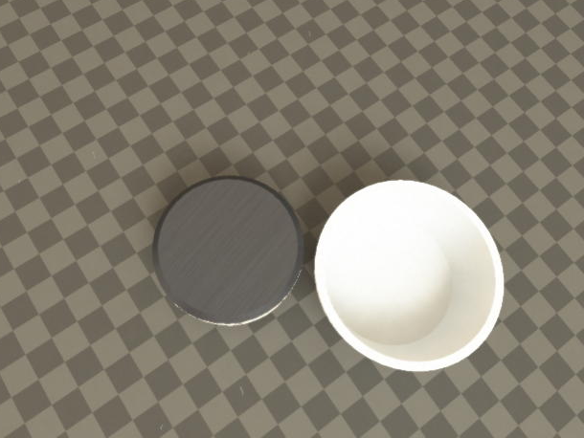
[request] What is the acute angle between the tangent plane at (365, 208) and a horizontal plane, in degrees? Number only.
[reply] 78
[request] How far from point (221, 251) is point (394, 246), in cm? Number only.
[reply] 11.2
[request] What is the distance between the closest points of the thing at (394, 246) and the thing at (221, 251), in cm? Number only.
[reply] 0.7
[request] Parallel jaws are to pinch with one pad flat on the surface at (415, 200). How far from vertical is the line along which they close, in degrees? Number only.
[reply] 80
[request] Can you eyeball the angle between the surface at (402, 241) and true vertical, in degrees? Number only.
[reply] 90
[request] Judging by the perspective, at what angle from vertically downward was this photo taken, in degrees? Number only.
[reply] 16
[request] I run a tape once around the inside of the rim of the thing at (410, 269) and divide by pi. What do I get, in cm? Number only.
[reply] 9.5
